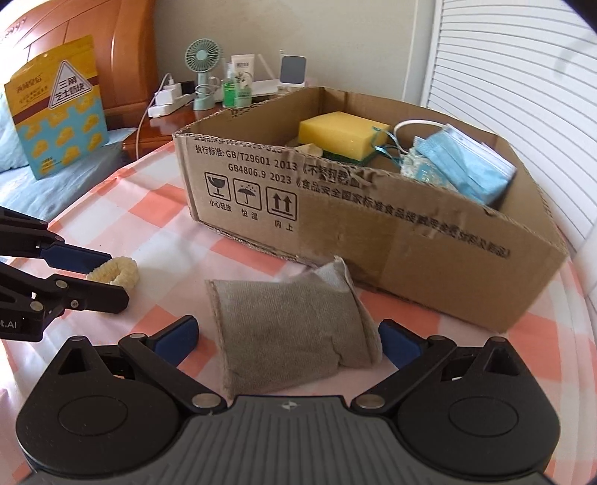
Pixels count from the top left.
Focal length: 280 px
Query: How do point (162, 202) and point (358, 329) compare, which is closer to the camera?
1) point (162, 202) 2) point (358, 329)
Result: 2)
Query: How do point (152, 88) and point (190, 272) compare, which is closer to the camera?
1) point (152, 88) 2) point (190, 272)
Result: 2)
Query: How do point (242, 55) and point (274, 309) compare, which is closer to the camera?
1) point (242, 55) 2) point (274, 309)
Result: 2)
